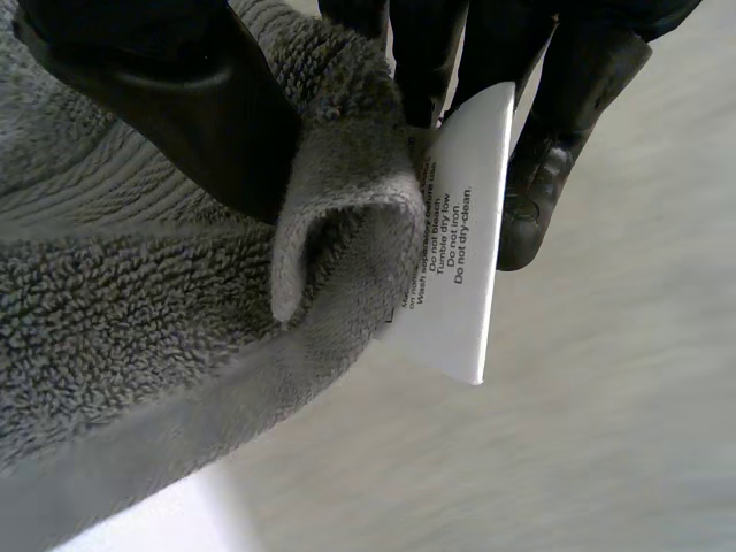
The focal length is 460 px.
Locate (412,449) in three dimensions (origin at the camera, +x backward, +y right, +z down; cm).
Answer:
(-54.0, 5.8, 21.1)

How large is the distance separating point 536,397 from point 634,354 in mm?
114

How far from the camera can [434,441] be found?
536 mm

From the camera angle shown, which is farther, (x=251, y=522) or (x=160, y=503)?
(x=251, y=522)

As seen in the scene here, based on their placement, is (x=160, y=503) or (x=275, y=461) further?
(x=275, y=461)

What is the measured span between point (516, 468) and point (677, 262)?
0.289 metres

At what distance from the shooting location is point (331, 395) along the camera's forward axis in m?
0.550

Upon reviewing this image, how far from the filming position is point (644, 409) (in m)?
0.496

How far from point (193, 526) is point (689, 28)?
0.699m

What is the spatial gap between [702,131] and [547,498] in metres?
0.430

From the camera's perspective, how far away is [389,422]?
21.24 inches

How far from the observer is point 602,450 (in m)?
0.508

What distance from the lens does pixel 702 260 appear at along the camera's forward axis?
46.9 cm

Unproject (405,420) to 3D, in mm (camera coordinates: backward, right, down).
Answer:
(-536, 49, 175)

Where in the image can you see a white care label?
(459, 243)

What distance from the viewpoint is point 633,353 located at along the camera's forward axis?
0.493 meters

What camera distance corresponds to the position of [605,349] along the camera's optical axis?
497mm
